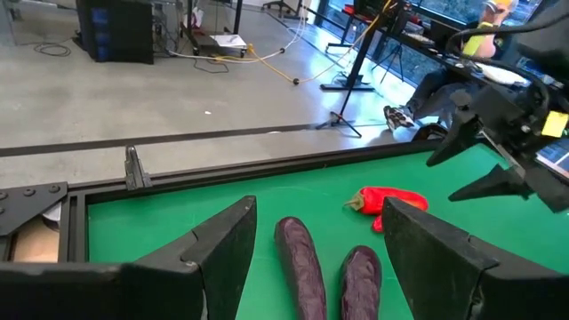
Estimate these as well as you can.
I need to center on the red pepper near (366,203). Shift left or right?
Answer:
It's right for the red pepper near (366,203).
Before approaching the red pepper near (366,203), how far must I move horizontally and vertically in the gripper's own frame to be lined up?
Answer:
You'd move 0.099 metres right and 0.132 metres down.
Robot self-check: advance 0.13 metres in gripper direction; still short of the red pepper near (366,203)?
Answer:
Yes.
